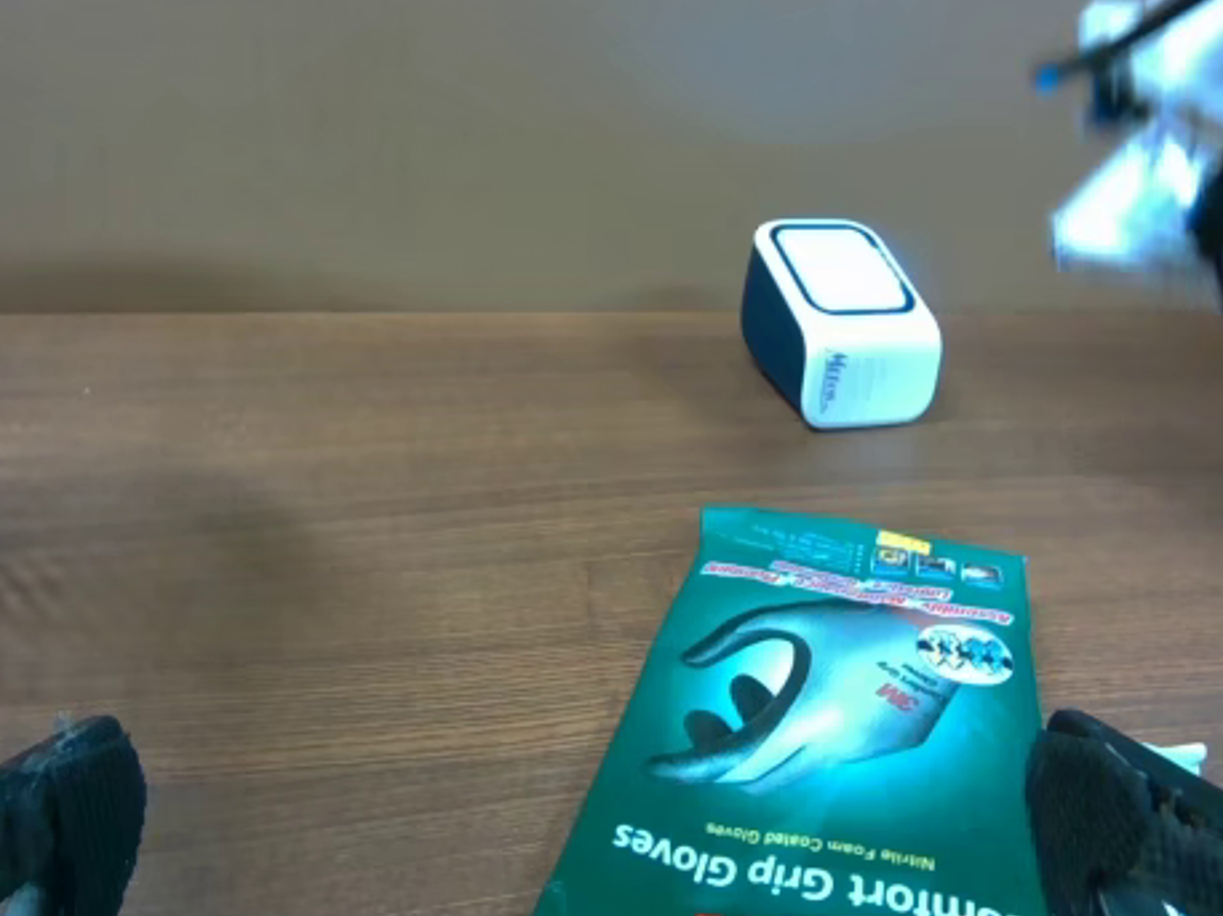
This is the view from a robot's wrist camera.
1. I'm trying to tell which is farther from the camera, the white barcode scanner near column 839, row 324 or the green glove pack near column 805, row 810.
The white barcode scanner.
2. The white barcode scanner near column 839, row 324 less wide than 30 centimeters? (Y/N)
Y.
